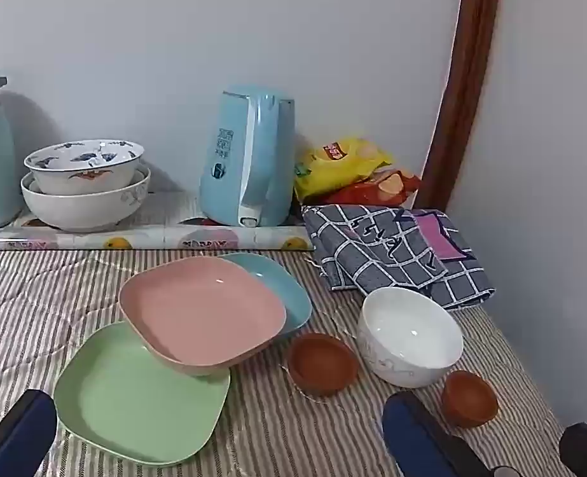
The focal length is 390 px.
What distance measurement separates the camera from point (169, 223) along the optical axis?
1.887 feet

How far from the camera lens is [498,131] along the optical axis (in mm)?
666

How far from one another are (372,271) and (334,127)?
353 millimetres

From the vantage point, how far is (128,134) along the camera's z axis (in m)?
0.604

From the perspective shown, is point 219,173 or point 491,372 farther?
point 219,173

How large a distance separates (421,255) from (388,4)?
462 millimetres

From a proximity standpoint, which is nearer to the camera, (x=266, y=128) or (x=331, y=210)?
(x=266, y=128)

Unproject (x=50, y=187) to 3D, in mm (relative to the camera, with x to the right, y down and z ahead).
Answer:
(-314, -76, 440)

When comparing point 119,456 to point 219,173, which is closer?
point 119,456

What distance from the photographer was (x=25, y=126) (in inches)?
20.67

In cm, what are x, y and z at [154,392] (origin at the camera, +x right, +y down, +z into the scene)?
(-12.3, 13.8, 31.6)

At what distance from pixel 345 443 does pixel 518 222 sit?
0.531 meters

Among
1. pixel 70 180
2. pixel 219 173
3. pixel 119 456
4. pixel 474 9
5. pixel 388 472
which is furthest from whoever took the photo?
pixel 474 9

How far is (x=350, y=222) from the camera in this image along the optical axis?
0.563 m

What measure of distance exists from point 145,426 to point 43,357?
135mm

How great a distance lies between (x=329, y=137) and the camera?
730 millimetres

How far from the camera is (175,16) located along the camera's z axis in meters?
0.533

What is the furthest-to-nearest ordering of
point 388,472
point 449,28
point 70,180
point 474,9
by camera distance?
point 449,28 > point 474,9 > point 70,180 > point 388,472

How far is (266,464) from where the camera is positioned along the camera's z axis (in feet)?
0.935

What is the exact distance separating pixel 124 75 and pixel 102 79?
0.037 meters

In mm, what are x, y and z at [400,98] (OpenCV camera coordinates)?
(222, -280, 732)

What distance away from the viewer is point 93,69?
528 millimetres

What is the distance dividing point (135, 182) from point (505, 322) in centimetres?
69.1
